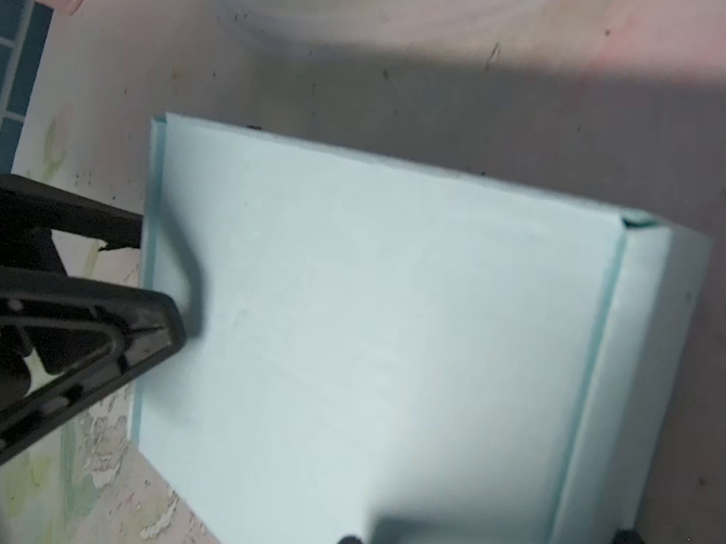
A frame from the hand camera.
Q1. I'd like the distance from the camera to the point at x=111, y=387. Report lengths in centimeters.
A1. 14.7cm

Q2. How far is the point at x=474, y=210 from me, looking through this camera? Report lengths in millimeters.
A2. 81mm

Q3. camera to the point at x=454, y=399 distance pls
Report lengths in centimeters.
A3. 8.3cm

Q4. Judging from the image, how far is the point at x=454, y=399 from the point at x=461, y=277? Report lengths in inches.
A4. 0.8in

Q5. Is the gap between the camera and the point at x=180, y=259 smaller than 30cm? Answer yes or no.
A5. yes

